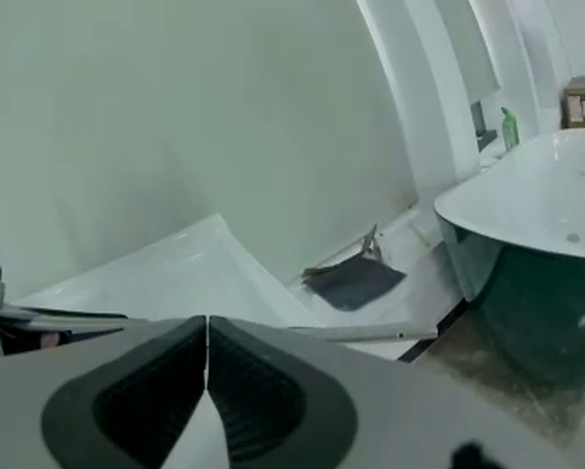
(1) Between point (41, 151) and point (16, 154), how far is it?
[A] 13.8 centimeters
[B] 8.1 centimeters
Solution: B
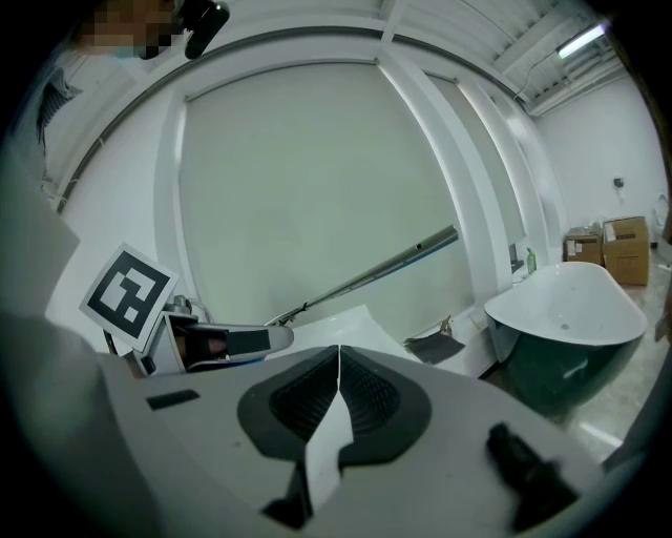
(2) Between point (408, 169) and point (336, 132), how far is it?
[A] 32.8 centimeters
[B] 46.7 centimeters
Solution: B
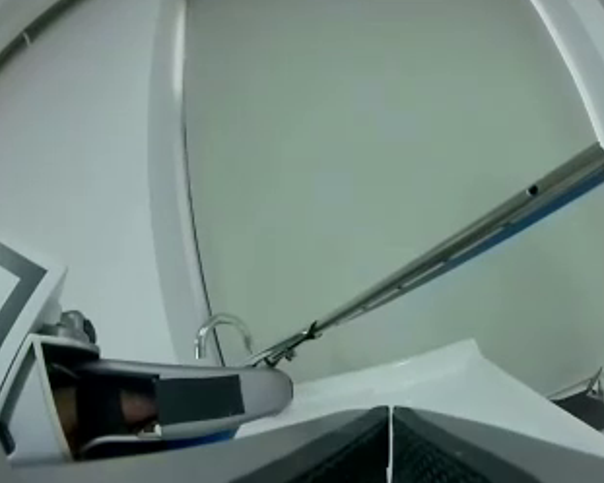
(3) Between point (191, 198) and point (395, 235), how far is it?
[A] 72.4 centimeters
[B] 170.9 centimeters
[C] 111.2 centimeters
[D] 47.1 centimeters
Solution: A
